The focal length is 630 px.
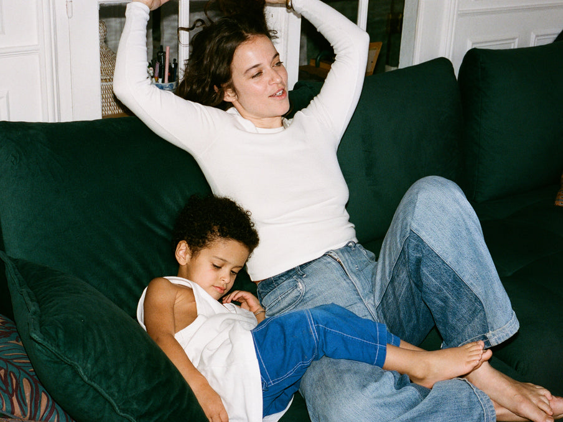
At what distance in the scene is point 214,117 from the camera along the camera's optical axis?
1615mm

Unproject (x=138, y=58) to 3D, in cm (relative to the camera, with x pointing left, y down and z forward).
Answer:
(35, -38, 156)

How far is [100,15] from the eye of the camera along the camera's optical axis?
6.28 feet

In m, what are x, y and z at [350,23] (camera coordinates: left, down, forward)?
(-0.21, -0.57, 1.92)

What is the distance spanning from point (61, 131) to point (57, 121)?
0.33 meters

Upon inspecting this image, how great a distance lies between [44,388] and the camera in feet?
3.58

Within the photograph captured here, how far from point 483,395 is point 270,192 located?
69 cm

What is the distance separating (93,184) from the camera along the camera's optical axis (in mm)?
1439

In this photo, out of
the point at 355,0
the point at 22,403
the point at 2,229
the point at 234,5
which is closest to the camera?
the point at 22,403

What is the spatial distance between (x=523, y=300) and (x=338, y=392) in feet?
2.42

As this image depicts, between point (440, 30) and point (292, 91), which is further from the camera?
point (440, 30)

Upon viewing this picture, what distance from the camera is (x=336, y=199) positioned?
170 cm

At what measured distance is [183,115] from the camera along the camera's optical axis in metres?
1.55

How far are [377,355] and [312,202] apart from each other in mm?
478

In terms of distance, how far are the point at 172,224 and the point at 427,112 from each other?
3.26ft

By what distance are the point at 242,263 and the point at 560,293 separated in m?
0.93

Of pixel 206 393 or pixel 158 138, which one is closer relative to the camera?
pixel 206 393

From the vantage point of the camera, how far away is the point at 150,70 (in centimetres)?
207

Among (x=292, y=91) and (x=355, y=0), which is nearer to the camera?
(x=292, y=91)

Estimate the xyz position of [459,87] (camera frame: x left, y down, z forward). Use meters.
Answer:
(-0.67, -0.47, 2.38)

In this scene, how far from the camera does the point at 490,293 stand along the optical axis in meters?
1.39

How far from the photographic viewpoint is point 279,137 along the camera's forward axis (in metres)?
1.67

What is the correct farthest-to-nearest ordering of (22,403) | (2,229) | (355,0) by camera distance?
(355,0) → (2,229) → (22,403)
